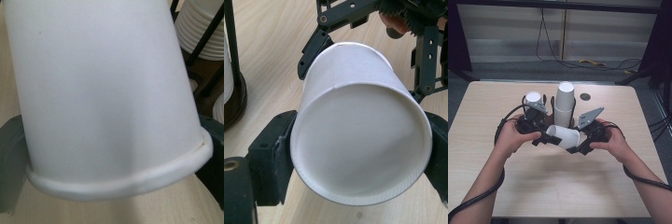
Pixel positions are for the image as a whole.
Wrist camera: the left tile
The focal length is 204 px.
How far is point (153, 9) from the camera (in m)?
0.066
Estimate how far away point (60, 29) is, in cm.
6.3
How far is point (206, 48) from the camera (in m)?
0.199
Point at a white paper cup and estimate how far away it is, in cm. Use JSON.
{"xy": [98, 93], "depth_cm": 6.2}
